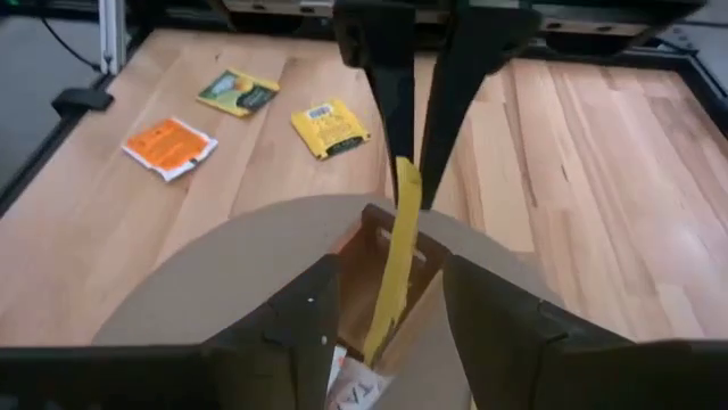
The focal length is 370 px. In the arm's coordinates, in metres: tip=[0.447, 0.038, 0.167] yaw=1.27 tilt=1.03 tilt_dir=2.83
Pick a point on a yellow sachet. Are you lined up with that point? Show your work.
Yellow sachet: pixel (398, 278)
Going straight down, the gripper lands at: (373, 369)
Gap right in the image ≈ 0.004 m
Gap up in the image ≈ 0.011 m
Image right, in the arm's axes = (cos(yaw), sin(yaw)) = (cos(1.27), sin(1.27)) = (0.296, 0.955)
Image up, in the arm's axes = (-sin(yaw), cos(yaw)) = (-0.955, 0.296)
Move = gap right * image right + gap up * image up = 0.004 * (0.296, 0.955) + 0.011 * (-0.955, 0.296) = (-0.009, 0.007) m
Goal = tip + move = (0.447, 0.038) + (-0.009, 0.007) = (0.438, 0.045) m
Length of the move = sqrt((-0.009)^2 + 0.007^2) = 0.011 m
Lined up (within 0.02 m)? 0.011 < 0.02, so yes
